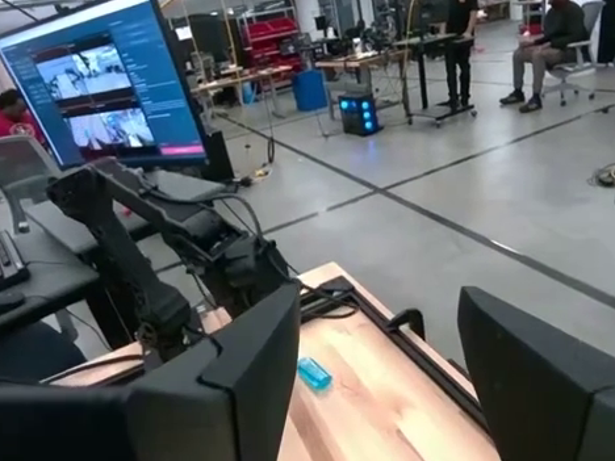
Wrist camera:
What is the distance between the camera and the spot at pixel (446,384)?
660 mm
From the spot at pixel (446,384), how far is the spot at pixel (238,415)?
674 mm
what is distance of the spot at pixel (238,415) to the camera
64 mm
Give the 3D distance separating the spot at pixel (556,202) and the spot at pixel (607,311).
1225 mm
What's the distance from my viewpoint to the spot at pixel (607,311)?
1917 mm
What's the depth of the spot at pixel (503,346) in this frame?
79 mm
